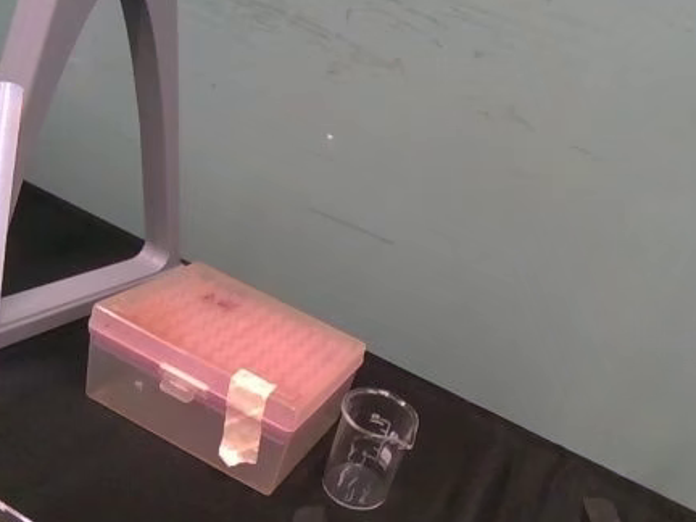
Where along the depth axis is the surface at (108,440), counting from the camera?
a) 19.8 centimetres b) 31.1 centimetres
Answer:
b) 31.1 centimetres
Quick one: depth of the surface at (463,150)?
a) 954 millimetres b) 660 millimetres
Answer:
b) 660 millimetres
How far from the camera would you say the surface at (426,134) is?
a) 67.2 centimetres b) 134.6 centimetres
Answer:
a) 67.2 centimetres
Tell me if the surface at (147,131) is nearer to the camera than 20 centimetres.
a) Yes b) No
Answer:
b) No
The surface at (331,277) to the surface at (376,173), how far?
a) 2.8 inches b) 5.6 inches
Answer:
b) 5.6 inches
